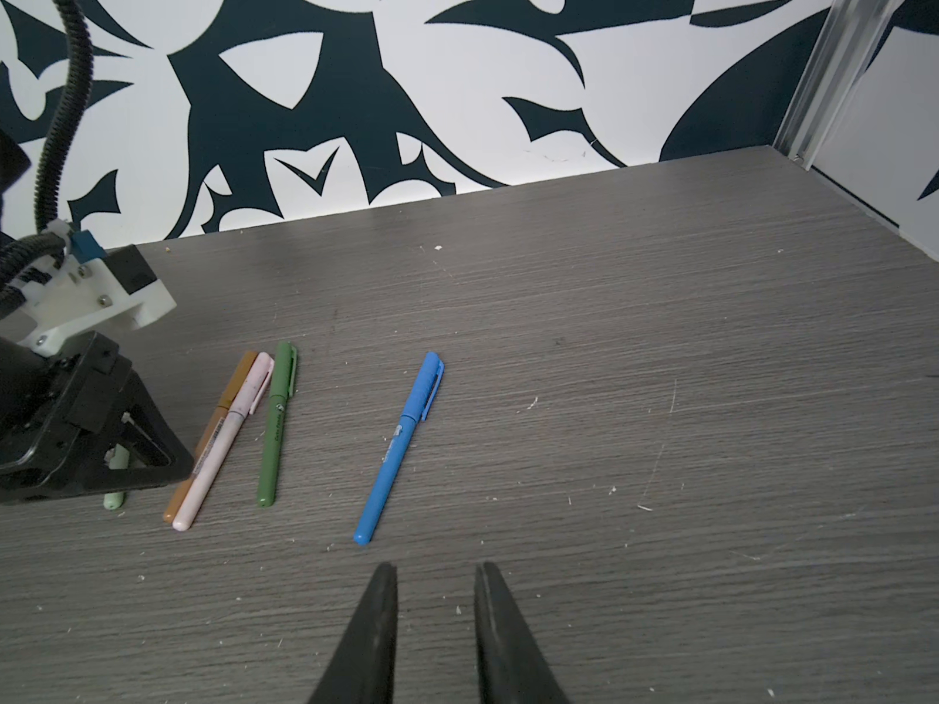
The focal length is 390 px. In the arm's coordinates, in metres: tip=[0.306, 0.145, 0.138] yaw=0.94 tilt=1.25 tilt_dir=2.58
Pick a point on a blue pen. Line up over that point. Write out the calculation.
Blue pen: at (430, 375)
Going straight down, the gripper lands at: (489, 675)
Error right in the picture ≈ -0.027 m
Error up in the picture ≈ 0.170 m
Picture right, in the arm's axes = (cos(yaw), sin(yaw)) = (cos(0.94), sin(0.94)) = (0.590, 0.808)
Picture up, in the arm's axes = (-sin(yaw), cos(yaw)) = (-0.808, 0.590)
Move = error right × picture right + error up × picture up = -0.027 × (0.590, 0.808) + 0.170 × (-0.808, 0.590) = (-0.153, 0.078) m
Goal = tip + move = (0.306, 0.145) + (-0.153, 0.078) = (0.153, 0.223) m
Distance to move = √((-0.153)² + 0.078²) = 0.172 m
Lined up already (within 0.02 m)? 0.172 ≥ 0.02, so no
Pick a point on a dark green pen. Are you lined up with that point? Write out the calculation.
Dark green pen: at (281, 389)
Going straight down, the gripper lands at: (489, 675)
Error right in the picture ≈ -0.146 m
Error up in the picture ≈ 0.173 m
Picture right, in the arm's axes = (cos(yaw), sin(yaw)) = (cos(0.94), sin(0.94)) = (0.590, 0.808)
Picture up, in the arm's axes = (-sin(yaw), cos(yaw)) = (-0.808, 0.590)
Move = error right × picture right + error up × picture up = -0.146 × (0.590, 0.808) + 0.173 × (-0.808, 0.590) = (-0.226, -0.016) m
Goal = tip + move = (0.306, 0.145) + (-0.226, -0.016) = (0.080, 0.129) m
Distance to move = √((-0.226)² + (-0.016)²) = 0.227 m
Lined up (within 0.02 m)? 0.227 ≥ 0.02, so no
